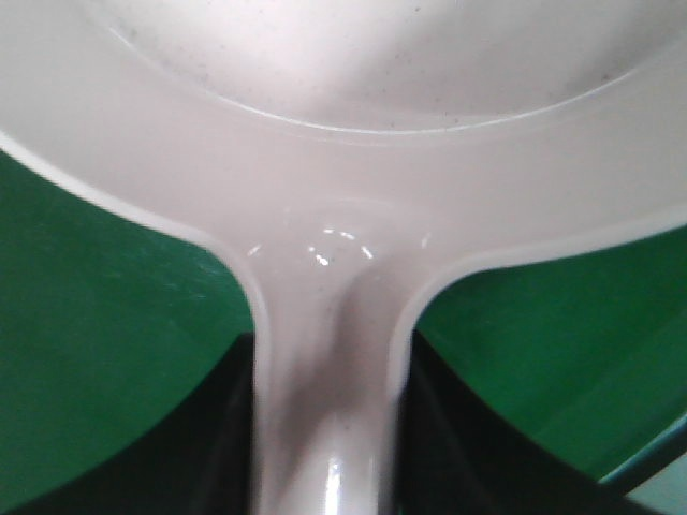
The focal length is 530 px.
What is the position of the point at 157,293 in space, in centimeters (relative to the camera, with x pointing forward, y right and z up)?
(19.9, -6.4, -2.2)

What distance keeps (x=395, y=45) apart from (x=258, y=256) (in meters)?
0.07

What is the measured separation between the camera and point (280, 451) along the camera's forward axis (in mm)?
72

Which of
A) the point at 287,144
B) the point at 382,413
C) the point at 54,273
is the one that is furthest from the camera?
the point at 54,273

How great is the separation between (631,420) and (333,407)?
14.2 cm

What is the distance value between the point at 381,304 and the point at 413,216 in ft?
0.07

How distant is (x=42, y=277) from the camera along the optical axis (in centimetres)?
20.5

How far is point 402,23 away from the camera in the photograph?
12.4cm

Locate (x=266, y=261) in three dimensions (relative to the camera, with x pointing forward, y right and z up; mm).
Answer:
(108, -13, -6)

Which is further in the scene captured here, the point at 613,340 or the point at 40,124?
the point at 613,340

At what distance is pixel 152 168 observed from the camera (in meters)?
0.12

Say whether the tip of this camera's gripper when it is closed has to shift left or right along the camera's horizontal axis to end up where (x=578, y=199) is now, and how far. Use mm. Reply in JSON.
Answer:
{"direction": "right", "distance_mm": 51}

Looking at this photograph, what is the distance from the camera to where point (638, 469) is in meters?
0.18

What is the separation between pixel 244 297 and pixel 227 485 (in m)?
0.13

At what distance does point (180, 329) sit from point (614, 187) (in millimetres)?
156

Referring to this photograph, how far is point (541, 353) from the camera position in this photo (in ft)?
0.61

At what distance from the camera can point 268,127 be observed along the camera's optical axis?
15.5 cm

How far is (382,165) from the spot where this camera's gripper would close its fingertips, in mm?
54

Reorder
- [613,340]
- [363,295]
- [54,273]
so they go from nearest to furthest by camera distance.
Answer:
[363,295] → [613,340] → [54,273]

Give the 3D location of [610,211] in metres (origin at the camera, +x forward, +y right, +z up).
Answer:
(0.106, 0.056, 0.004)

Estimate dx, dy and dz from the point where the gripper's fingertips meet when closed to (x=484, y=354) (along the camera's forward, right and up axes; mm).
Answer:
(69, 55, -13)

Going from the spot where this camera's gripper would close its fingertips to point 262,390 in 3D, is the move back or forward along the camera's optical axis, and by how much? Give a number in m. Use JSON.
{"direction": "back", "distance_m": 0.020}

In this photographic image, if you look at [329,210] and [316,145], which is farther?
[316,145]

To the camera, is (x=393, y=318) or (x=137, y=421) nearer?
(x=393, y=318)

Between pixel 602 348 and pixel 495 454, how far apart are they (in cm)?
13.1

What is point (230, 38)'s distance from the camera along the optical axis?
15.4cm

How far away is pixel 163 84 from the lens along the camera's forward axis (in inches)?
5.73
